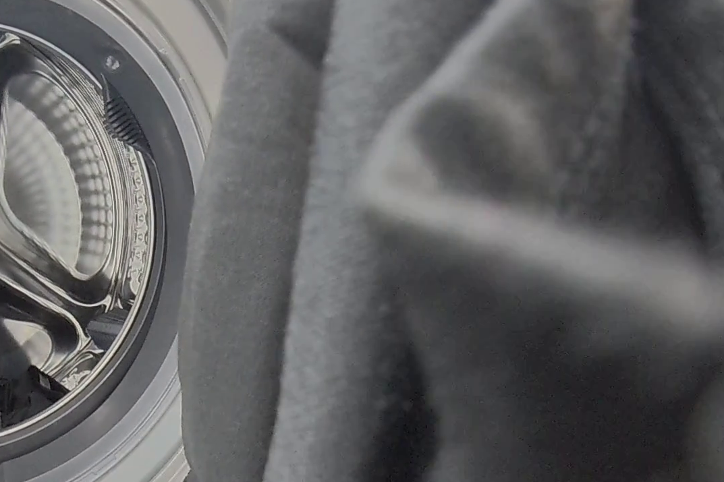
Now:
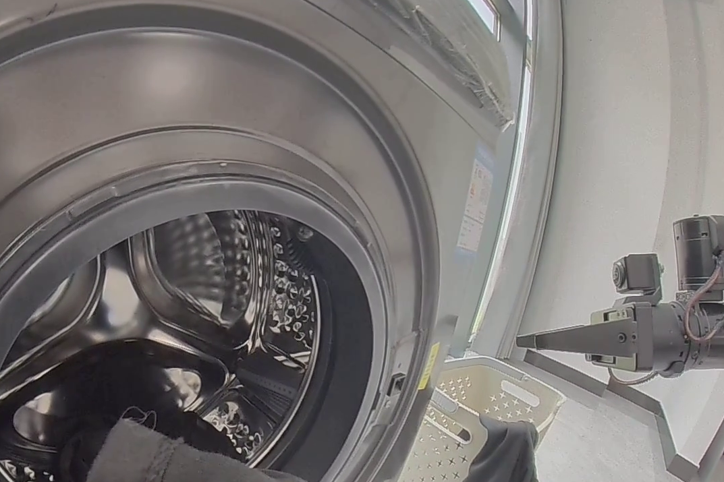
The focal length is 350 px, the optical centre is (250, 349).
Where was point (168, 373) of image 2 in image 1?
[17, 327]
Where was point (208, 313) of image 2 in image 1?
[62, 260]
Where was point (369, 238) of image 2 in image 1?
[185, 75]
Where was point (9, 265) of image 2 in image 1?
moved
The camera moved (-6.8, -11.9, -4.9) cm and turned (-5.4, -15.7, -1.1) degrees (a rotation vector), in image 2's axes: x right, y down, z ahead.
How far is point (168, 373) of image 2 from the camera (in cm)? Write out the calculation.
Match in image 1: (17, 327)
Lens distortion: too large to triangulate
Estimated depth ≈ 51.9 cm
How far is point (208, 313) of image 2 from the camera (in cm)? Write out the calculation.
Match in image 1: (62, 260)
Lens distortion: too large to triangulate
Estimated depth ≈ 53.8 cm
